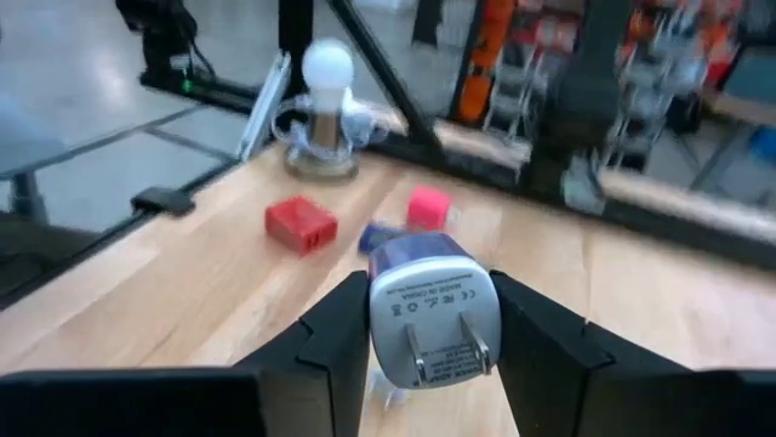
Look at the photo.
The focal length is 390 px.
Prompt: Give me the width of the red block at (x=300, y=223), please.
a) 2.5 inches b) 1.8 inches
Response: a) 2.5 inches

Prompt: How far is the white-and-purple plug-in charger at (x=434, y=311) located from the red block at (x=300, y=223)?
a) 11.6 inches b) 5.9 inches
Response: a) 11.6 inches

